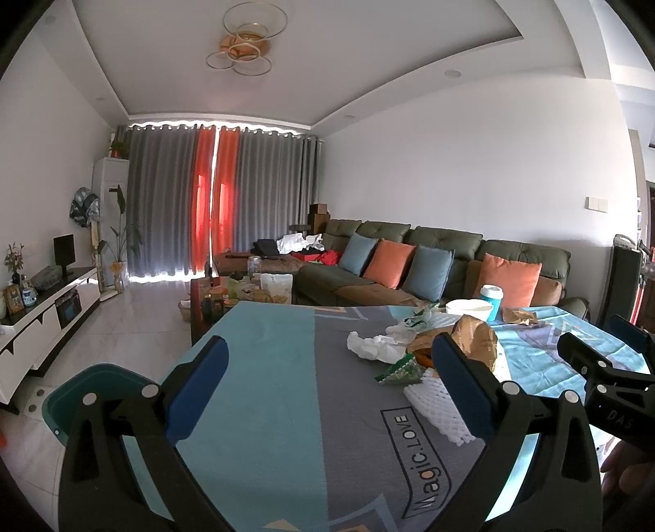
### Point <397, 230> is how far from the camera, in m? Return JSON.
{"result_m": 2.404}

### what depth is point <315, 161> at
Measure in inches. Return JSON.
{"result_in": 161.8}

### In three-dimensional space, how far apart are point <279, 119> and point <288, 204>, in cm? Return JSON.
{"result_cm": 143.1}

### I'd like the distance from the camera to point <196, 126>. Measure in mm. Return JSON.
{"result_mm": 3025}

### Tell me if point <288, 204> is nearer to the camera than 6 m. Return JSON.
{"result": true}

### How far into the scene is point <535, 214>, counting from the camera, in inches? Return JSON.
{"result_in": 54.2}

